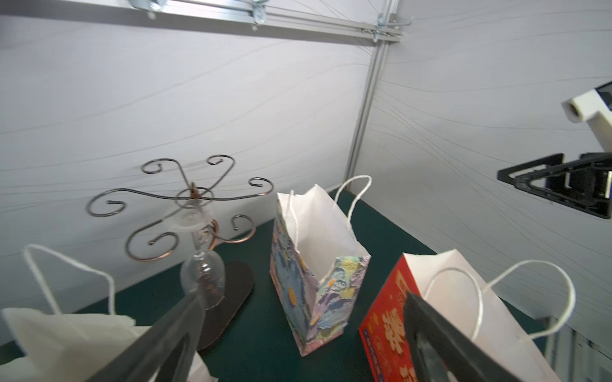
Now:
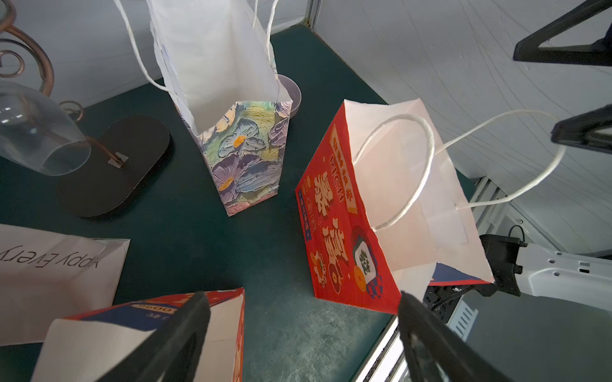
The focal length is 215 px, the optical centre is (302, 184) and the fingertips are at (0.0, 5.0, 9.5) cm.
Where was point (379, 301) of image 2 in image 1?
out of view
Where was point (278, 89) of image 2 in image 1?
[356, 246]
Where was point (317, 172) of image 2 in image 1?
[385, 309]
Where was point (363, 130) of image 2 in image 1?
[425, 275]
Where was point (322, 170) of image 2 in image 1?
[391, 307]
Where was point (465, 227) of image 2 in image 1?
[536, 361]
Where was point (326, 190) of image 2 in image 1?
[397, 325]
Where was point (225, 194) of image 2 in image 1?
[311, 330]
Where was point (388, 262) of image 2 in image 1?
out of view
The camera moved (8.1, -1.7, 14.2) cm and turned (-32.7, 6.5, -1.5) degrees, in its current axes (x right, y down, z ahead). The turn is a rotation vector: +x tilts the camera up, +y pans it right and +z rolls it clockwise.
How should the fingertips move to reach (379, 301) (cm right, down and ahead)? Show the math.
Same point in image 1: out of view, so can't triangulate
Estimated depth ~ 19.8 cm
Right of the camera ~ 7.1 cm
Down from the camera ~ 10.2 cm
From the fingertips = (right, down, depth) - fingertips = (7.1, 10.2, 19.8) - (0.0, 5.0, 9.5) = (7.1, 5.2, 10.3) cm
Is that point where the fingertips would close? no
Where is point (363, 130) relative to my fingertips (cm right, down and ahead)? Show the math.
Same point in image 1: (425, 275)
Lens distortion: small, but non-square pixels can throw off triangulation
Estimated depth ~ 24.8 cm
Right of the camera ~ 7.1 cm
Down from the camera ~ -5.9 cm
From the fingertips = (right, down, depth) - fingertips = (7.1, -5.9, 24.8) - (0.0, 5.0, 9.5) = (7.1, -10.9, 15.3) cm
Is that point where the fingertips would close? no
